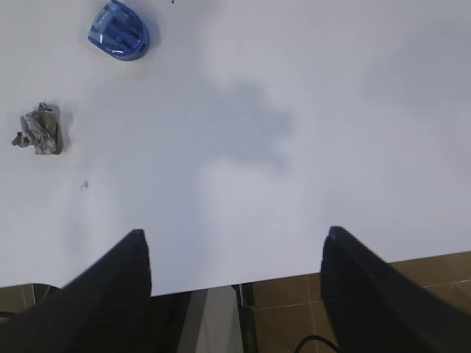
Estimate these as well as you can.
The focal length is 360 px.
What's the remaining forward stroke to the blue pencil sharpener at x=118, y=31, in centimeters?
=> 18.4
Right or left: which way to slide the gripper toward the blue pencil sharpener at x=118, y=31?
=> left
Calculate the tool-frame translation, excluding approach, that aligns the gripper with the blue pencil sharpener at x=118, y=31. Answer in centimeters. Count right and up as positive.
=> [-8.0, 5.1]
